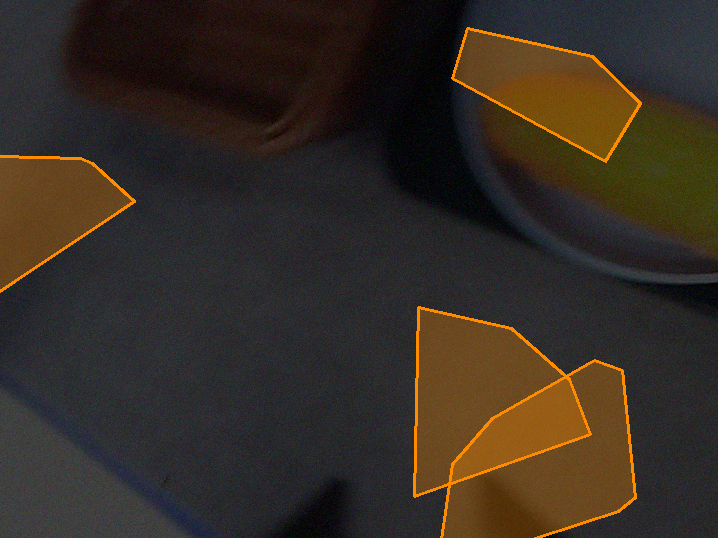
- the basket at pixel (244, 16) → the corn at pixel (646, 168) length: 10.5 inches
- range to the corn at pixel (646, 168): 10.4 inches
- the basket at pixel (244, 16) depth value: 17.6 inches
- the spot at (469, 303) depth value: 13.3 inches
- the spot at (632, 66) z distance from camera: 12.6 inches
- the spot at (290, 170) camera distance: 16.2 inches
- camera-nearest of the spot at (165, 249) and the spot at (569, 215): The spot at (569, 215)
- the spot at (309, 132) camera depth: 13.4 inches
